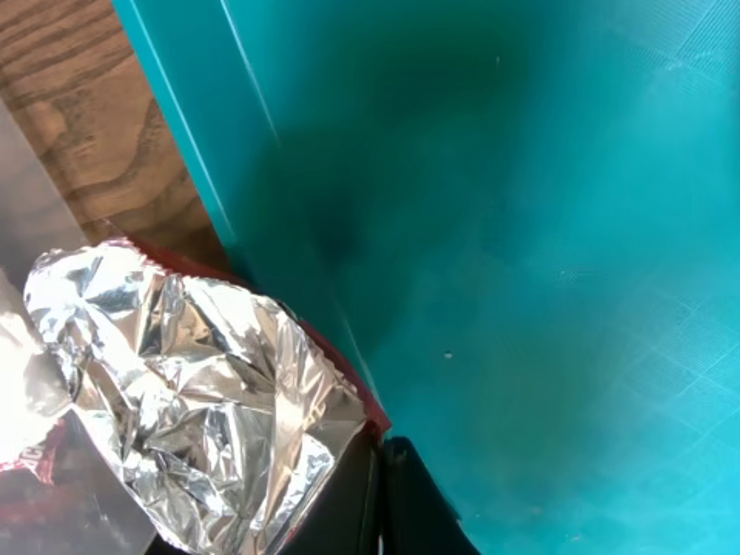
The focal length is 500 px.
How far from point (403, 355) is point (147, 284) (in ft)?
0.219

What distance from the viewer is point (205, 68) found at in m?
0.108

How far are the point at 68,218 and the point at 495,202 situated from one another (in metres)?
0.124

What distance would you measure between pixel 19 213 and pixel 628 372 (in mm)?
176

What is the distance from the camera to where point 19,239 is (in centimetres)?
15.8

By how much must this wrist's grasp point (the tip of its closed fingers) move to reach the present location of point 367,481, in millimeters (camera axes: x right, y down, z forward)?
(-2, -4, -23)

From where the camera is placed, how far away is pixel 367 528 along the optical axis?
0.204 feet

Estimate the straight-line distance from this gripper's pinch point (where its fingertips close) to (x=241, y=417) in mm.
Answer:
30

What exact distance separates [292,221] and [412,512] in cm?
8.0

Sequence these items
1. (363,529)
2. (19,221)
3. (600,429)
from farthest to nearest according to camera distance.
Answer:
(19,221), (600,429), (363,529)

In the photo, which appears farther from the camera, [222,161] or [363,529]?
[222,161]

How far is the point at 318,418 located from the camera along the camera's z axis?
0.317 ft

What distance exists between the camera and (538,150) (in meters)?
0.103

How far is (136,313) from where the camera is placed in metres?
0.111

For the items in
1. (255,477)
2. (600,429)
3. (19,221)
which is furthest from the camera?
(19,221)

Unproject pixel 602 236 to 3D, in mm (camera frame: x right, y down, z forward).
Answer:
(50, -9, 107)

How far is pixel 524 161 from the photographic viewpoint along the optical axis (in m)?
0.105

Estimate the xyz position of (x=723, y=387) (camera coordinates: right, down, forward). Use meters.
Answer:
(0.083, 0.026, 0.114)

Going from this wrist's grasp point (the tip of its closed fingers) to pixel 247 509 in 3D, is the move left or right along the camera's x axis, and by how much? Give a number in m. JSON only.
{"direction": "left", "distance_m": 0.027}

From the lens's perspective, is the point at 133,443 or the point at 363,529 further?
the point at 133,443

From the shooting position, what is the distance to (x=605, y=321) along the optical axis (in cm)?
11.5

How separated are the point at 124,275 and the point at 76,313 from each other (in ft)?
0.052

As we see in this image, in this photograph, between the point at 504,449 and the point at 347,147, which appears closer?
the point at 347,147

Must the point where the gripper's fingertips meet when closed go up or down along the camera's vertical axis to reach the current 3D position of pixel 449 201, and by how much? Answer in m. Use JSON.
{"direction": "up", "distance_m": 0.051}

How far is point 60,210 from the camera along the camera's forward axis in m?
0.148

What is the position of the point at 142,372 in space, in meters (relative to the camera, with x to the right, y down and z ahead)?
(-0.050, 0.021, 0.111)

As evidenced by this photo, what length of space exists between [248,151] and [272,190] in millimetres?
10
